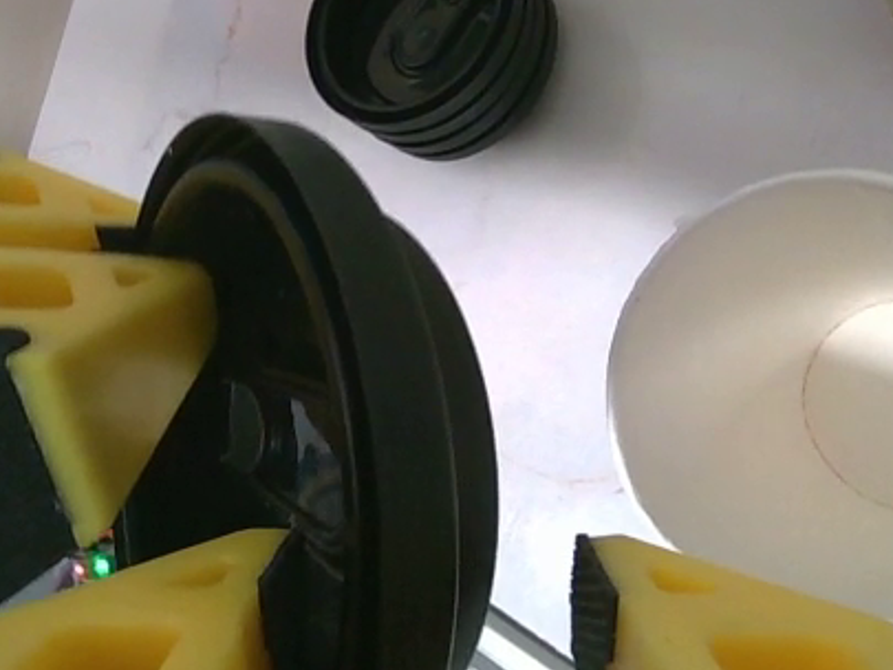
[request] Please say whether the cup near [856, 402] appears left or right of the black lid near [435, 27] in the photo.
[reply] Right.
[request] Would the gripper fingertips undershoot the black lid near [435, 27] given a forward move of 210 millimeters? (Y/N)
[reply] Y.
[request] To head to the cup near [856, 402], should the black lid near [435, 27] move down or up in the image?
[reply] Down.
